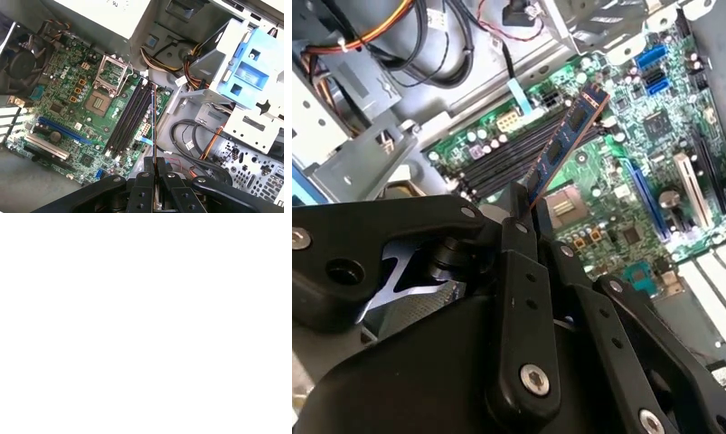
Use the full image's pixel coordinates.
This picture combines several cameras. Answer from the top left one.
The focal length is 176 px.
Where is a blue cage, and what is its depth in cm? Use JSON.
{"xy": [252, 71], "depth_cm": 19.7}
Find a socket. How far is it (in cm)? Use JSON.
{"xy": [104, 85], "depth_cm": 33.4}
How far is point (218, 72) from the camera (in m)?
0.194
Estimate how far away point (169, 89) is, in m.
0.351
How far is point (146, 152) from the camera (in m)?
0.360
